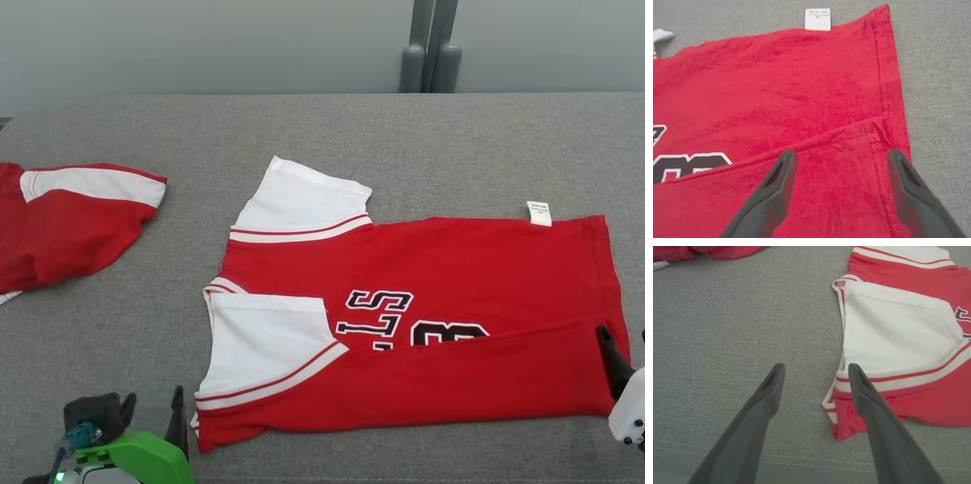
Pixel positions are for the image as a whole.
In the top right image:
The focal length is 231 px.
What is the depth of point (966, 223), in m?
0.153
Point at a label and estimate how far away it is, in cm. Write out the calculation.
Location: (817, 19)
Edges: (805, 19), (830, 19)
Size in the image = 830 - 805 = 25 px
True size ~ 2.6 cm
Depth = focal length * true size / size in the image = 231 * 2.6 / 25 = 24.0 cm
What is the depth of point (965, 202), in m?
0.157
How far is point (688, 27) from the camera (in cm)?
29.8
